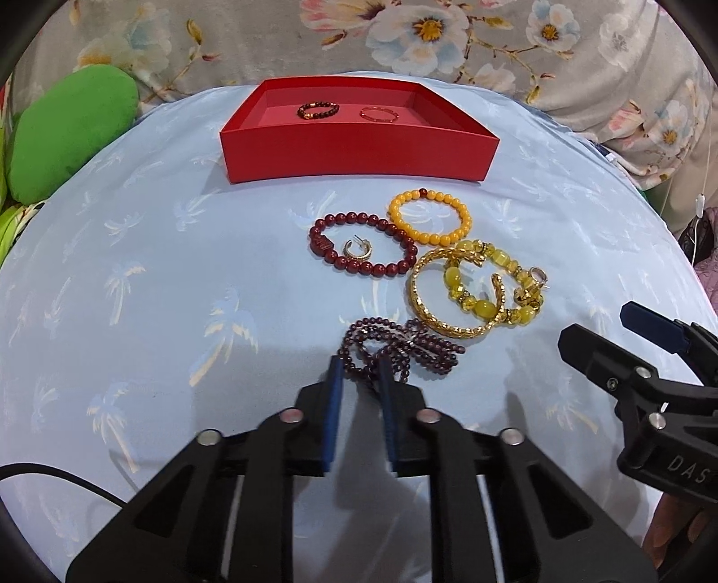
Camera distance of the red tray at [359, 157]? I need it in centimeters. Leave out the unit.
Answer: 20.6
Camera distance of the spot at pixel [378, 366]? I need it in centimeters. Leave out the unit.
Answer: 11.7
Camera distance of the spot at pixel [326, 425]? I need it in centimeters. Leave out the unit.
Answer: 7.7
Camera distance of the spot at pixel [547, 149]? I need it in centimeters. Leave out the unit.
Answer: 37.8
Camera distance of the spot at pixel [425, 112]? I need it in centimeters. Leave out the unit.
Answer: 33.6
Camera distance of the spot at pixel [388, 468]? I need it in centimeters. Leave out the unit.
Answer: 10.3
